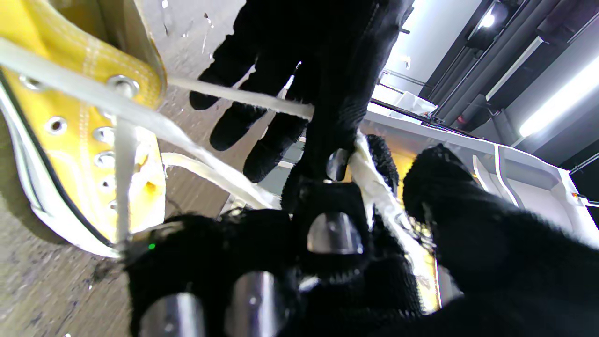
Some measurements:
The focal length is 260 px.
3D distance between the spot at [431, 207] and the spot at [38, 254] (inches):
9.3
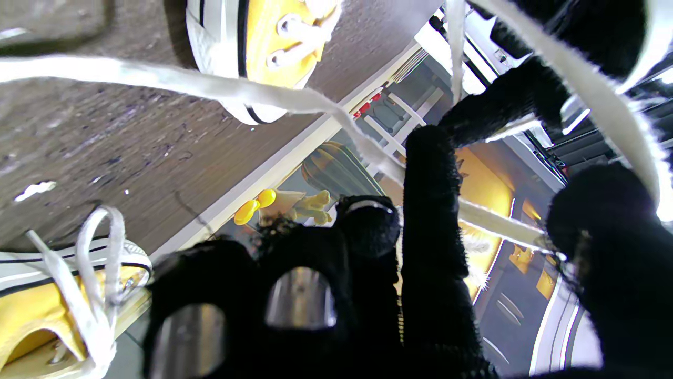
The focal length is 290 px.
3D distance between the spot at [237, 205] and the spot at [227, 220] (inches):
1.1
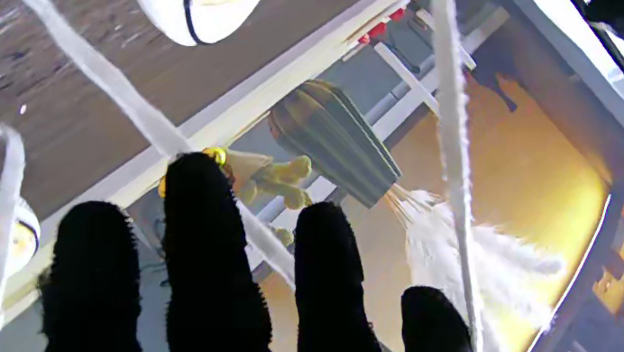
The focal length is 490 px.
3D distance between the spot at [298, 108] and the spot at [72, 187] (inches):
11.4
